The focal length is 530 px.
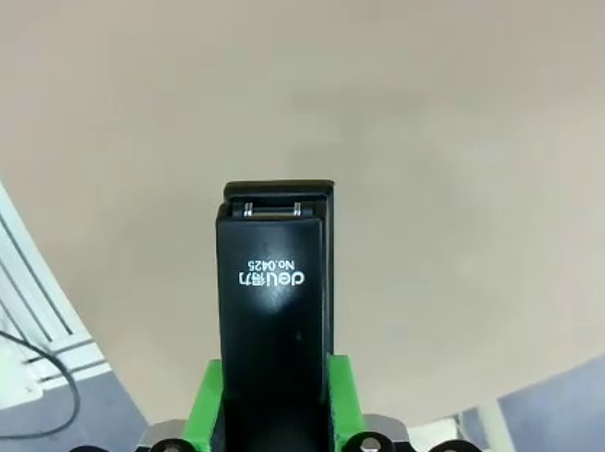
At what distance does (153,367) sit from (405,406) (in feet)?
0.710

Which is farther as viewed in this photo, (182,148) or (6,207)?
(6,207)

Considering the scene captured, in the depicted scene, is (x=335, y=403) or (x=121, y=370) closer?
(x=335, y=403)

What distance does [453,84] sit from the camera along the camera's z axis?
32.8 centimetres

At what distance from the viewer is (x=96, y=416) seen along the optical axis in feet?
4.680

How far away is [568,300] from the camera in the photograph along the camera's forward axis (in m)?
0.400

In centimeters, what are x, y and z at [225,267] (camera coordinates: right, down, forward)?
(-1.8, 0.9, 12.0)

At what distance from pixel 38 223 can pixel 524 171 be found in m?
0.352

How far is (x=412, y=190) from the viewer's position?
356 millimetres

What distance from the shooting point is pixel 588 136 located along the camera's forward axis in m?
0.346

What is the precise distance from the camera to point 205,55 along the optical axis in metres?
0.313

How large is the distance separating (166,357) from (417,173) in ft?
0.776

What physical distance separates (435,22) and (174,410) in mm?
362

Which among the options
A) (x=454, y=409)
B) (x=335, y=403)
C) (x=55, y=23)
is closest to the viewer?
(x=335, y=403)

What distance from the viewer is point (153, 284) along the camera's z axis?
1.224 ft

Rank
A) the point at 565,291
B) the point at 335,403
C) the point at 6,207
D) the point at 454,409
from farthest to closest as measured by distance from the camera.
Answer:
the point at 6,207 > the point at 454,409 > the point at 565,291 > the point at 335,403

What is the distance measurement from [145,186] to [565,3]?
1.030 feet

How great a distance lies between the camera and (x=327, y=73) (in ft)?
1.057

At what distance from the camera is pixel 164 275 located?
37.1 cm

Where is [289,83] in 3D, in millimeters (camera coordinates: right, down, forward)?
(-8, -90, 323)

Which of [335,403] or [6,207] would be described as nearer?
[335,403]

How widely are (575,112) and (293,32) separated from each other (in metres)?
0.206

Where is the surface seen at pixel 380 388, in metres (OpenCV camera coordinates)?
(0.066, 0.136, 0.423)
